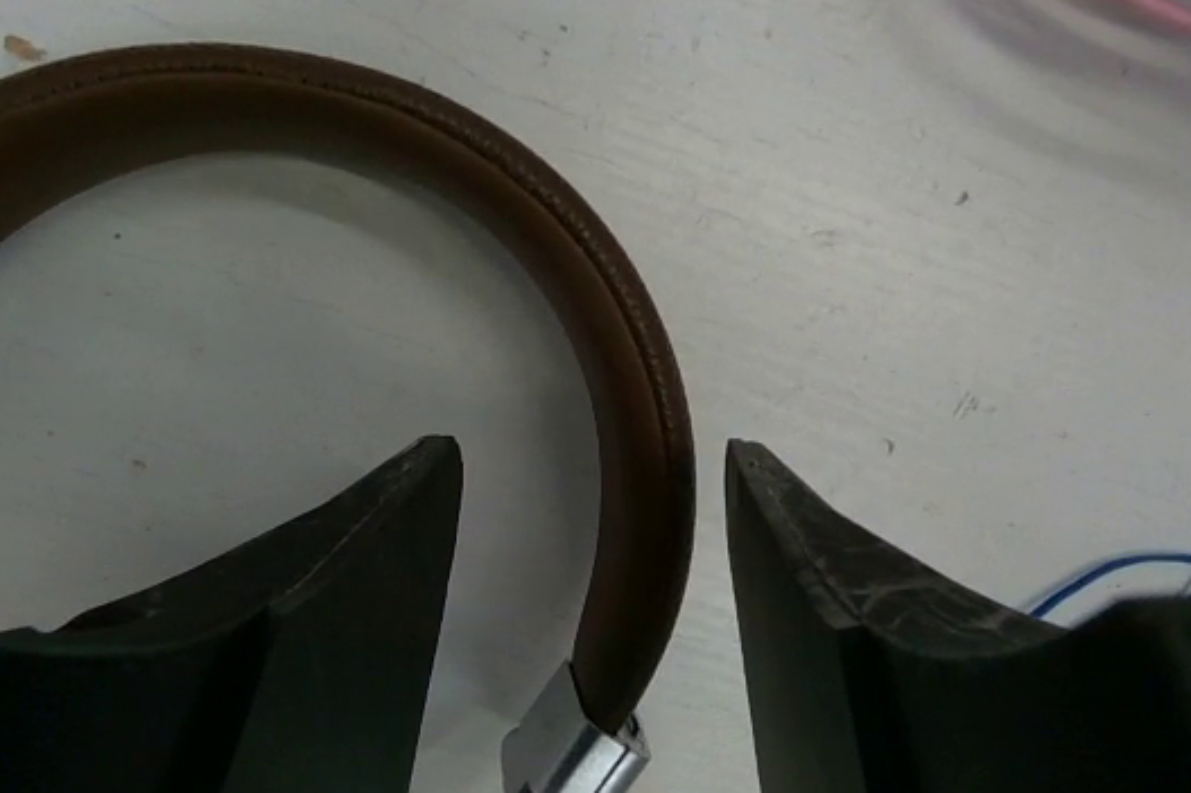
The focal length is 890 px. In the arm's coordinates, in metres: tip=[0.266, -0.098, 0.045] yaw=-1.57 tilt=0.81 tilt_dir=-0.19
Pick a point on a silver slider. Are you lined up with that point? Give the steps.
Silver slider: pixel (570, 780)
Where the gripper would land, going straight down: (564, 424)
Error right in the image ≈ -0.004 m
Error up in the image ≈ -0.054 m
Image right, in the arm's axes = (cos(yaw), sin(yaw)) = (cos(-1.57), sin(-1.57)) = (0.001, -1.000)
Image up, in the arm's axes = (-sin(yaw), cos(yaw)) = (1.000, 0.001)
Move = error right × image right + error up × image up = -0.004 × (0.001, -1.000) + (-0.054) × (1.000, 0.001) = (-0.054, 0.004) m
Goal = tip + move = (0.266, -0.098) + (-0.054, 0.004) = (0.212, -0.094) m
Length of the move = √((-0.054)² + 0.004²) = 0.054 m
Lined up (within 0.02 m)? 0.054 ≥ 0.02, so no
